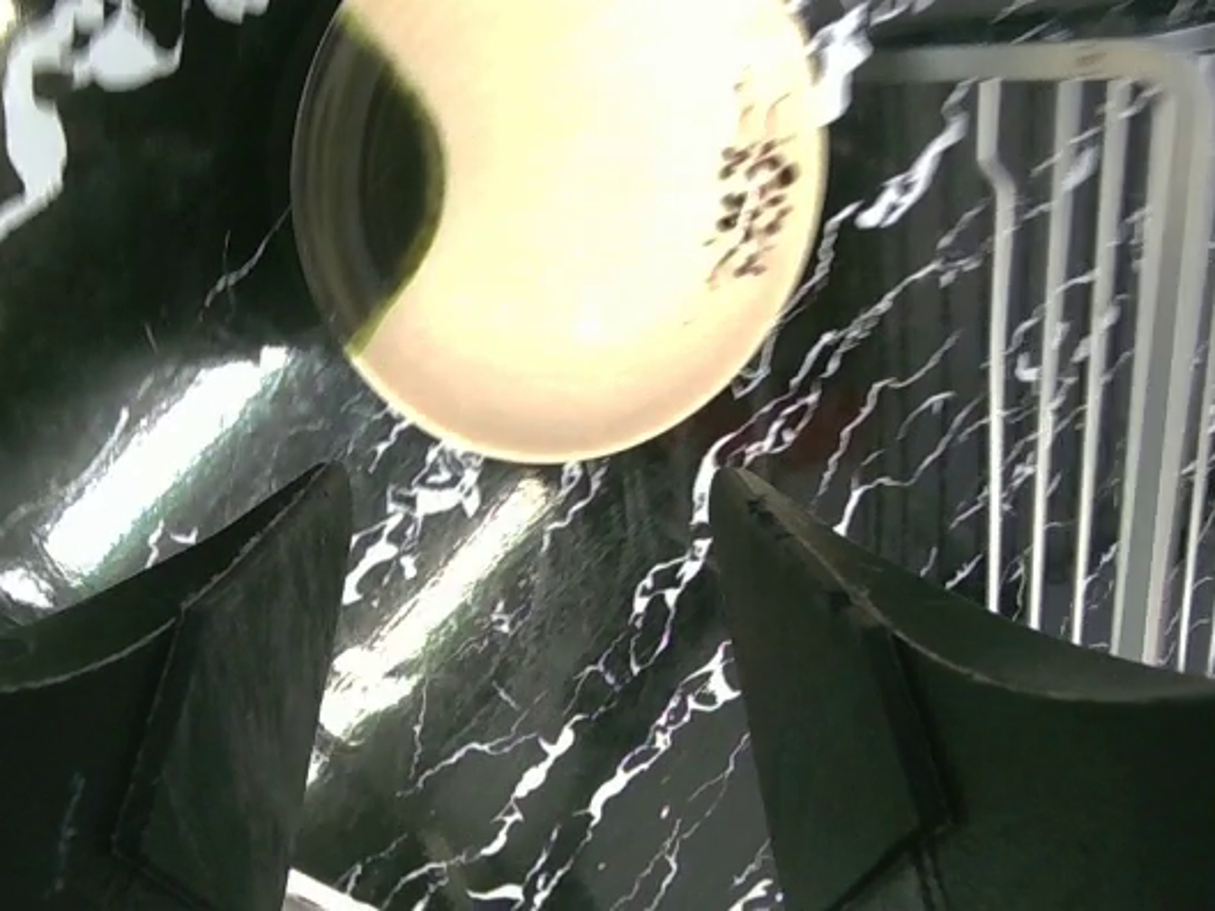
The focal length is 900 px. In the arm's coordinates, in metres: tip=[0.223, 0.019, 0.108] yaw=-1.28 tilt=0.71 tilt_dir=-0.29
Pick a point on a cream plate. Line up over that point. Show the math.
Cream plate: at (562, 150)
Going straight down, the gripper lands at: (386, 348)
Error right in the image ≈ 0.052 m
Error up in the image ≈ 0.049 m
Image right, in the arm's axes = (cos(yaw), sin(yaw)) = (cos(-1.28), sin(-1.28)) = (0.287, -0.958)
Image up, in the arm's axes = (-sin(yaw), cos(yaw)) = (0.958, 0.287)
Move = error right * image right + error up * image up = 0.052 * (0.287, -0.958) + 0.049 * (0.958, 0.287) = (0.062, -0.036) m
Target = tip + move = (0.223, 0.019) + (0.062, -0.036) = (0.285, -0.017) m
Length of the move = sqrt(0.062^2 + (-0.036)^2) = 0.072 m
Lined up to begin with (within 0.02 m)? 0.072 >= 0.02, so no
